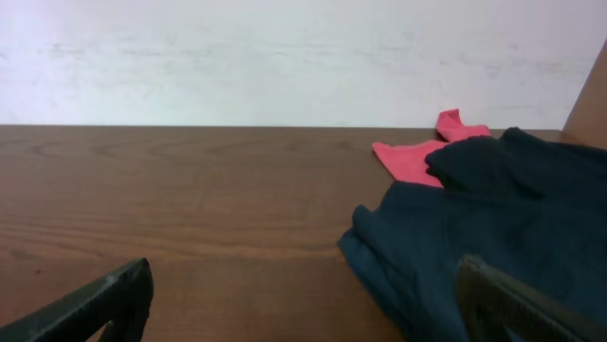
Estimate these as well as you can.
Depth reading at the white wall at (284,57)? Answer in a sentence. The depth of the white wall at (284,57) is 0.542m.
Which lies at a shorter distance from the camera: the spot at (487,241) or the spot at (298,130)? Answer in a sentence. Of the spot at (298,130) and the spot at (487,241), the one nearer the lens is the spot at (487,241).
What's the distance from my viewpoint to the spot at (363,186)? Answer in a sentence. The range from the camera to the spot at (363,186) is 0.443m.
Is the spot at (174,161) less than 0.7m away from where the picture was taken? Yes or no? yes
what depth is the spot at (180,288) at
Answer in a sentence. The camera's distance to the spot at (180,288) comes out to 0.290m.
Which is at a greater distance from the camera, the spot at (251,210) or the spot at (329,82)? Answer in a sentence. Between the spot at (329,82) and the spot at (251,210), the one that lies farther from the camera is the spot at (329,82).
